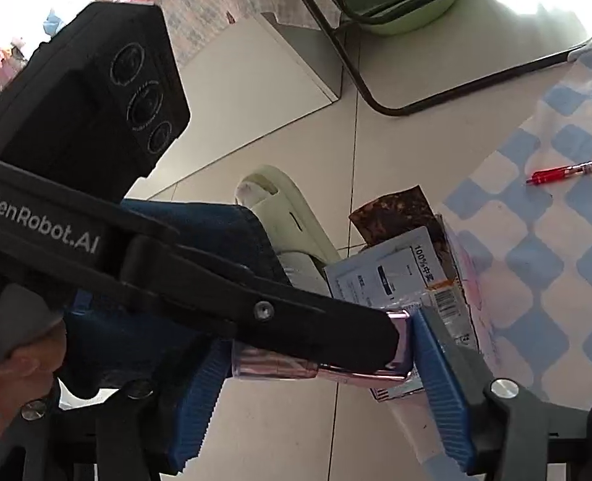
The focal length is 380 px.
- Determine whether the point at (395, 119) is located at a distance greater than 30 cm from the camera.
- yes
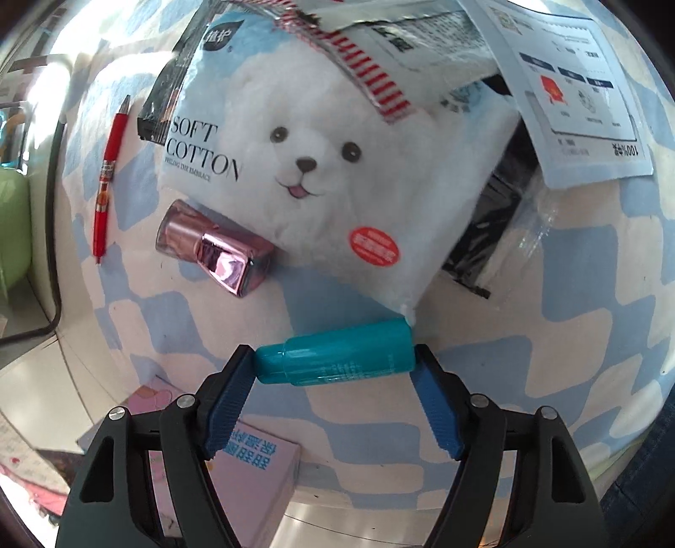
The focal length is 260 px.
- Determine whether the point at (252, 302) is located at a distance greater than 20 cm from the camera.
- no
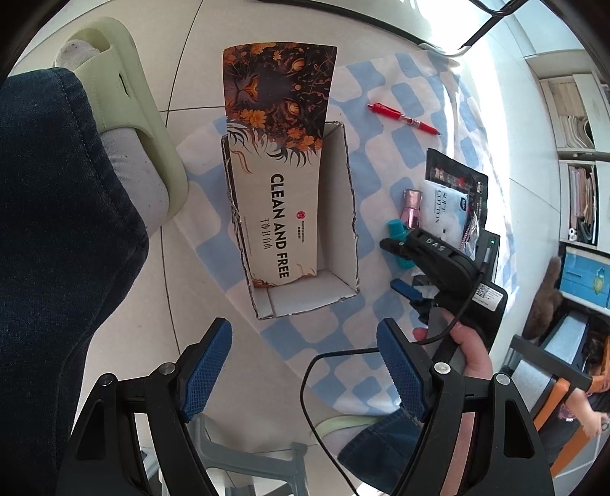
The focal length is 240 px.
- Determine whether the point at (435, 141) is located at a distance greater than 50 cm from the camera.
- no
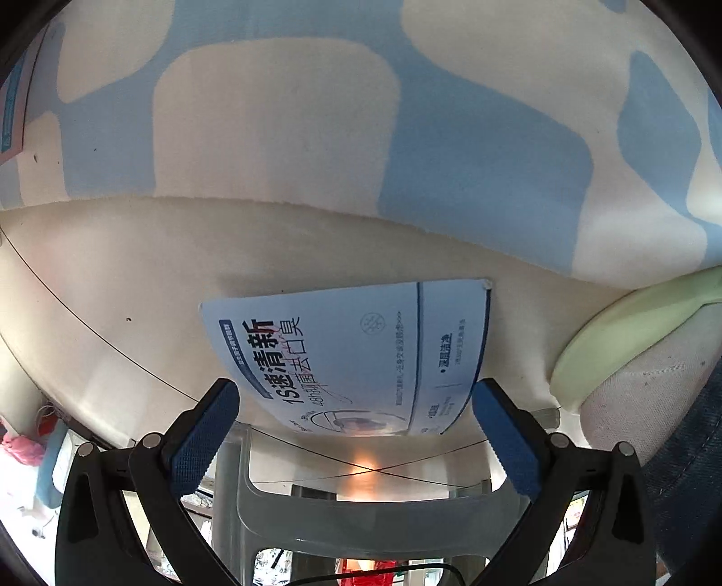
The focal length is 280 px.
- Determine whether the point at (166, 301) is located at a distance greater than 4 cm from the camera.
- yes
